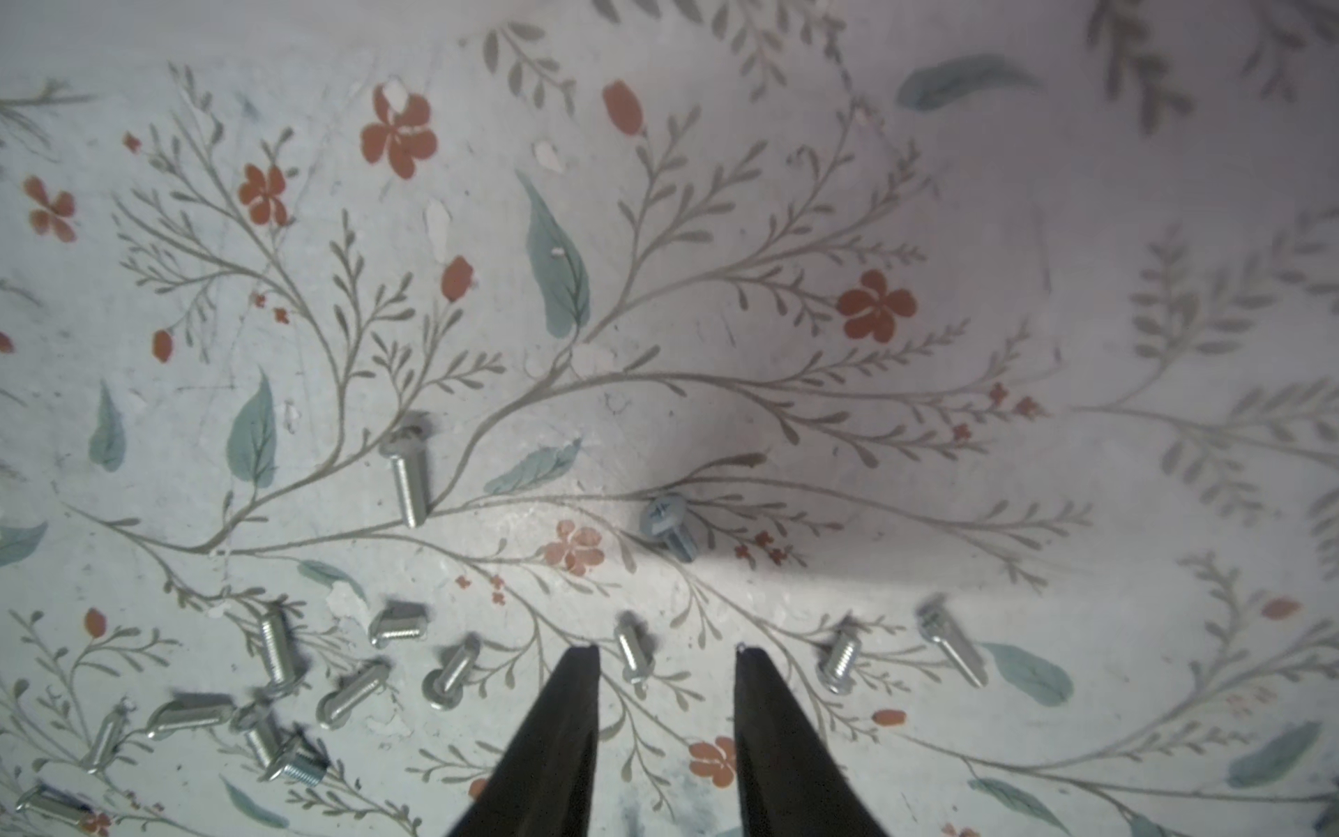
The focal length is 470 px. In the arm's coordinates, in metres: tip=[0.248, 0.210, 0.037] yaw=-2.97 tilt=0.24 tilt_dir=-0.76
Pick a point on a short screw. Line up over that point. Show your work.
Short screw: at (443, 684)
Going straight down, the gripper lands at: (681, 590)
Error right in the image: about -0.065 m
Error up in the image: about -0.029 m
Image right, in the arm's axes = (cos(yaw), sin(yaw)) = (cos(-2.97), sin(-2.97)) = (-0.985, -0.171)
Image up, in the arm's axes = (-sin(yaw), cos(yaw)) = (0.171, -0.985)
Move = error right * image right + error up * image up = -0.065 * (-0.985, -0.171) + (-0.029) * (0.171, -0.985) = (0.059, 0.040) m
Goal = tip + move = (0.248, 0.210) + (0.059, 0.040) = (0.307, 0.250) m
Distance to move = sqrt(0.059^2 + 0.040^2) = 0.071 m
Lined up already (within 0.02 m)? 0.071 >= 0.02, so no
